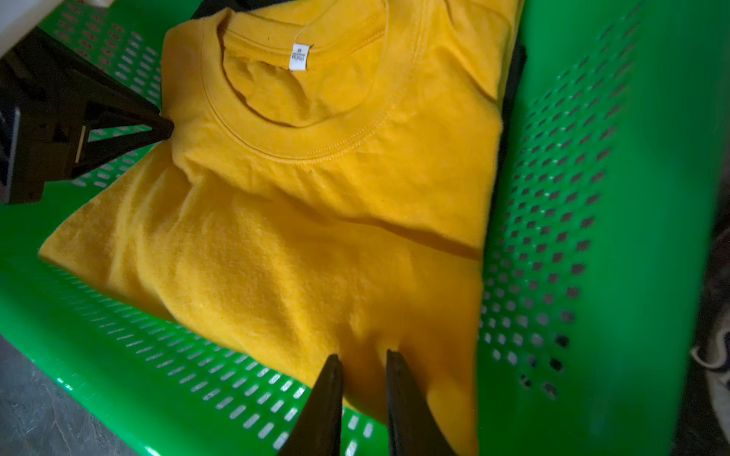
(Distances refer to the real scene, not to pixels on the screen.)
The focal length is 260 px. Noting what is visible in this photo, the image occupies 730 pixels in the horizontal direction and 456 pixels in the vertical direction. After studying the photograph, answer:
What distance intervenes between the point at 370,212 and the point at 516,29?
4.67 inches

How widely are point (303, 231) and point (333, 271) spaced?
28 mm

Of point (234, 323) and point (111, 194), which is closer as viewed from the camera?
point (234, 323)

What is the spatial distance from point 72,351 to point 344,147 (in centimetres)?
16.5

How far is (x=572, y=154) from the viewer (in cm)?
10.1

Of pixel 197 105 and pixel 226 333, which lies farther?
pixel 197 105

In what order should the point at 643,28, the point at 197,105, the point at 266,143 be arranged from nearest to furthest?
the point at 643,28 → the point at 266,143 → the point at 197,105

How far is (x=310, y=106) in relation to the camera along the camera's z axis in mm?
172

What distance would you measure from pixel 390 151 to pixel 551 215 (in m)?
0.080

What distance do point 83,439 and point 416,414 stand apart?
0.340m

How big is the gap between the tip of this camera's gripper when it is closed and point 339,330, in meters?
0.019

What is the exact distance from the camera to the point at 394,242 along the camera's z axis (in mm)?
126

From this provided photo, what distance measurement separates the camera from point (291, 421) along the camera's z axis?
4.35 inches

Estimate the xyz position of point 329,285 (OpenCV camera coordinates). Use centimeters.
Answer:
(-1.5, 2.7, 12.0)

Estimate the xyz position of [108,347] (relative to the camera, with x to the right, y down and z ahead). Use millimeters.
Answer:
(-126, 58, 128)

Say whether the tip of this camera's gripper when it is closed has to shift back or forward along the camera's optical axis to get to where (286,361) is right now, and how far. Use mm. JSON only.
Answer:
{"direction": "forward", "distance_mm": 18}

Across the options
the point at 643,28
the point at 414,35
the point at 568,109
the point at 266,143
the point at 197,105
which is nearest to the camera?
the point at 643,28

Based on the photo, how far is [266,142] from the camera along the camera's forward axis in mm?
170

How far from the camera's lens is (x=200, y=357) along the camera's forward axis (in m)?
0.132

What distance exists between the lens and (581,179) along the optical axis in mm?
94

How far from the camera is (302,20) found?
0.185 metres

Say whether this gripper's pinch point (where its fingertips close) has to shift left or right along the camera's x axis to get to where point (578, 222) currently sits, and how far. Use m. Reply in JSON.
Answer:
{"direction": "right", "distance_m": 0.077}

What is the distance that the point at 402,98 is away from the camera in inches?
5.74

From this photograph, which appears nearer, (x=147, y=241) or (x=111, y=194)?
(x=147, y=241)

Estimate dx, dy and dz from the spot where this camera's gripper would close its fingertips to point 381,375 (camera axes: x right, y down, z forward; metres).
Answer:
(0.008, 0.004, 0.003)

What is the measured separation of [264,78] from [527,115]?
0.171 metres

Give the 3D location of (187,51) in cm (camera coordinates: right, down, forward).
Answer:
(-14.5, -13.5, 21.3)
